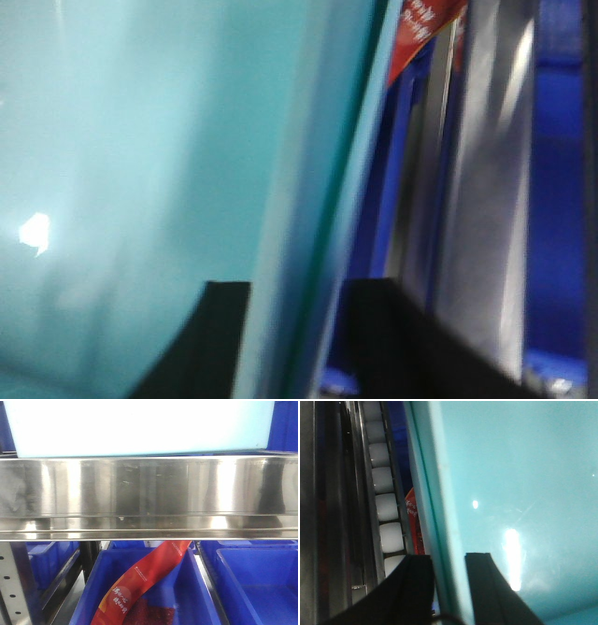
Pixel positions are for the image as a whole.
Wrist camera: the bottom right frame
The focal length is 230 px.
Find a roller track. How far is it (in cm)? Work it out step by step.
Location: (384, 499)
Endpoints: (366, 492), (401, 486)
Span in pixels = sqrt((401 - 366)^2 + (492 - 486)^2) = 36 px
Physical span: about 4.0 cm
Depth = focal length * physical span / span in pixels = 230 * 4.0 / 36 = 25.6 cm
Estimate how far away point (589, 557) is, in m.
0.205
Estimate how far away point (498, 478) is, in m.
0.198
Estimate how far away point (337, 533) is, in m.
0.261
